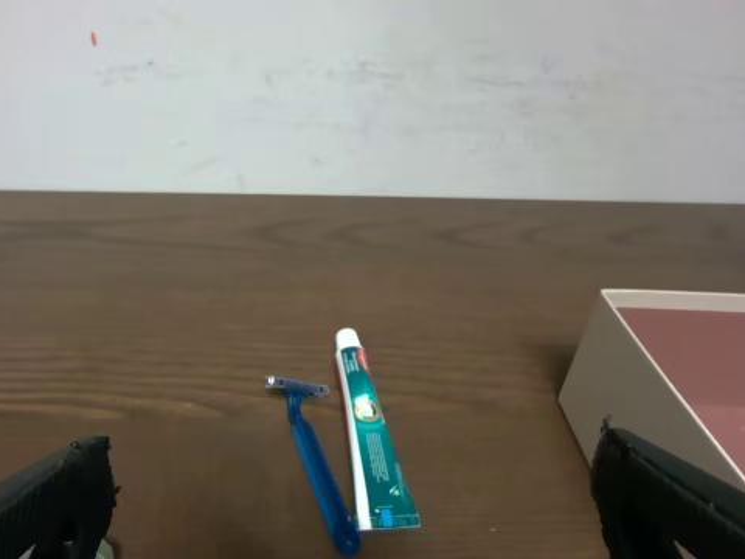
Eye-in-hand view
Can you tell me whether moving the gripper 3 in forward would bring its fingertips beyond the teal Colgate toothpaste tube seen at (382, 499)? No.
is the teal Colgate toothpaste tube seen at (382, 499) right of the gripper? Yes.
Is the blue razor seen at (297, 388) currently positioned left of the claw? Yes.
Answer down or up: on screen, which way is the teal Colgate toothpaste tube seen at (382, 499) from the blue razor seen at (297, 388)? down
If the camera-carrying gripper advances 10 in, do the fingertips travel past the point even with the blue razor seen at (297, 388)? Yes.
